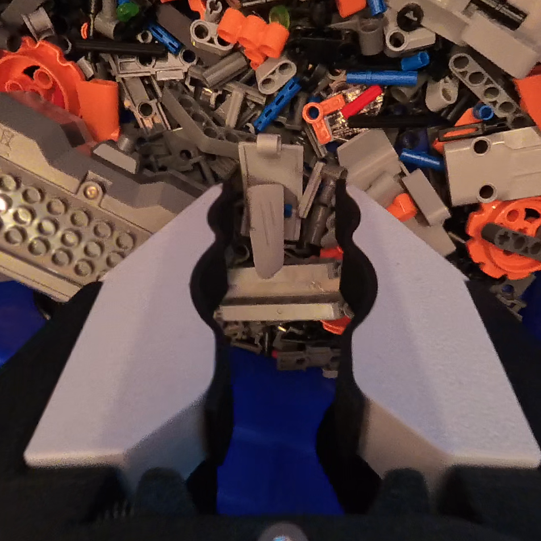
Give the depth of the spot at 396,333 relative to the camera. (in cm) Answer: 8.2 cm
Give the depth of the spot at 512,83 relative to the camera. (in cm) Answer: 14.8 cm
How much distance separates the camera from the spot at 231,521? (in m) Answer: 0.054 m
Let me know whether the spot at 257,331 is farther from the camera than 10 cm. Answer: yes
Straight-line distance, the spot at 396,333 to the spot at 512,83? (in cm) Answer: 11.7 cm
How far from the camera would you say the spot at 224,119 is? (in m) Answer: 0.174 m
